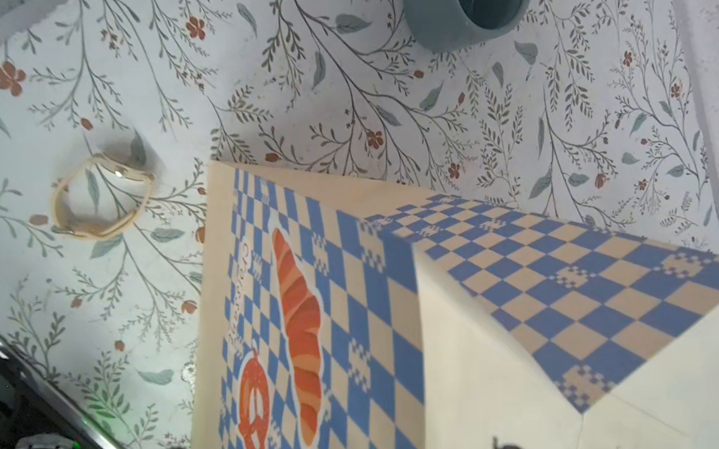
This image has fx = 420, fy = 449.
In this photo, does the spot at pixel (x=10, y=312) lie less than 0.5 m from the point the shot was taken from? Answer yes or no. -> Yes.
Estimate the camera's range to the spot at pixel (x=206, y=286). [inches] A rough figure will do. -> 11 in.
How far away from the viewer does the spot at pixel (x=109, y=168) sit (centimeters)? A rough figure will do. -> 27 cm.
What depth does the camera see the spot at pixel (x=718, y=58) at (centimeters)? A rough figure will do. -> 53 cm.
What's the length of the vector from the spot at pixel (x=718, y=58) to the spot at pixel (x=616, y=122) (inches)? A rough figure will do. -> 7 in.
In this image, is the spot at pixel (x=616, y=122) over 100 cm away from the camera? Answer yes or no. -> No.
